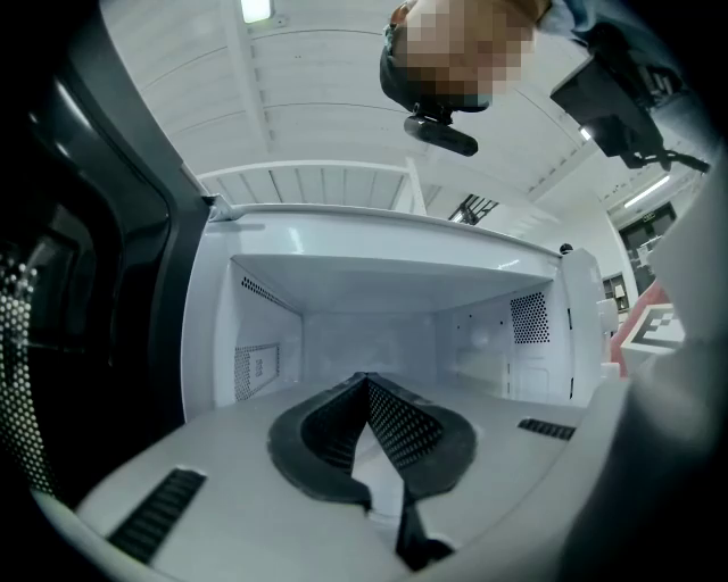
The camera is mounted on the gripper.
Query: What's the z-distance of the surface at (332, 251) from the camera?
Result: The estimated depth of the surface at (332, 251) from the camera is 8.8 centimetres.
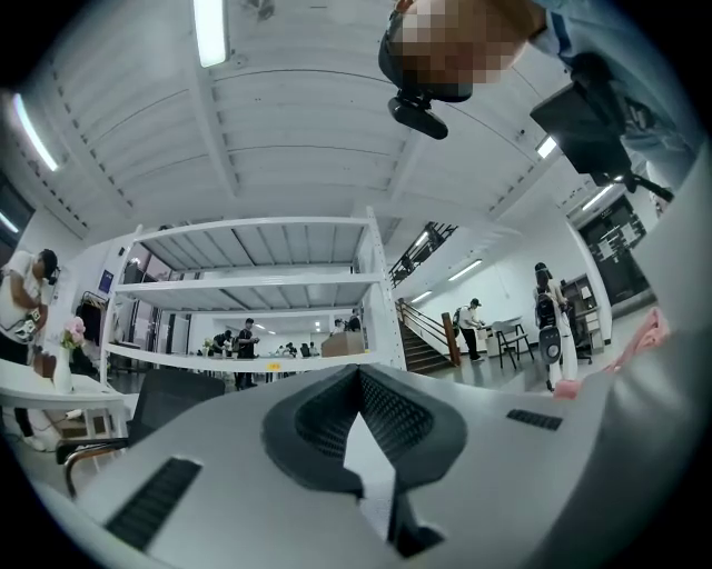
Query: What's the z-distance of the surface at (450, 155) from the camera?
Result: The estimated depth of the surface at (450, 155) from the camera is 150.0 centimetres.
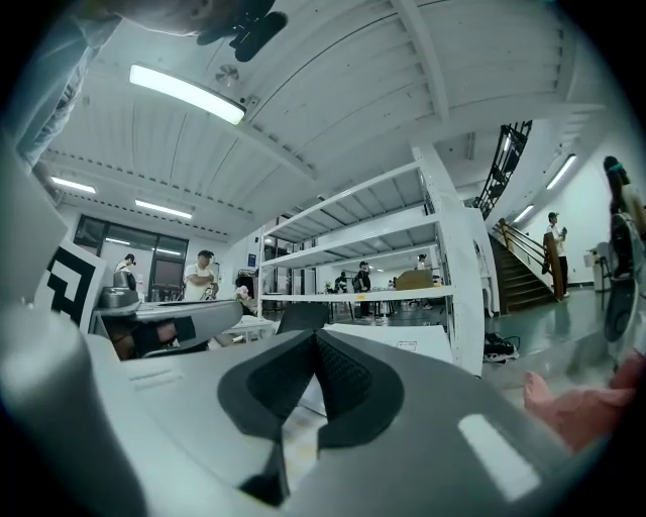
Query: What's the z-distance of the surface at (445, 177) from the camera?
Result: The estimated depth of the surface at (445, 177) from the camera is 103.8 centimetres.
